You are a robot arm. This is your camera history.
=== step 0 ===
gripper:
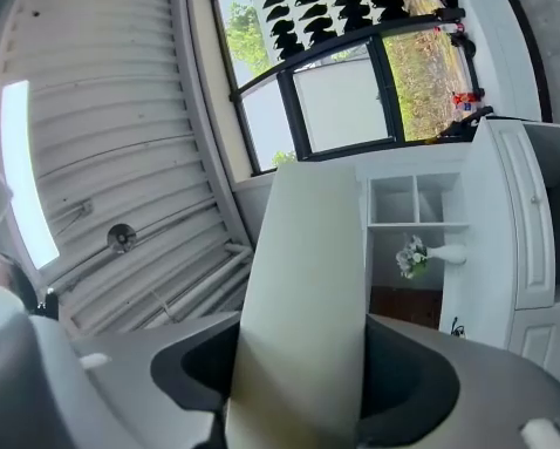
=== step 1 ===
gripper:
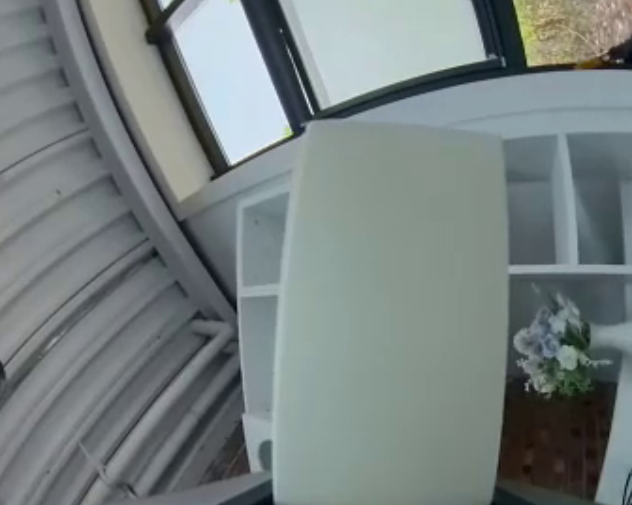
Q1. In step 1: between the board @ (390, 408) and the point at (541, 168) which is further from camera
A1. the point at (541, 168)

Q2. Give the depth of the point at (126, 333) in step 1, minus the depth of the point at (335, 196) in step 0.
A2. 136.8cm

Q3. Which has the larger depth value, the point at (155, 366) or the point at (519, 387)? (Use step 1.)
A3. the point at (155, 366)

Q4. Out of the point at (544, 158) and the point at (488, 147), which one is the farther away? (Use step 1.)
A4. the point at (544, 158)

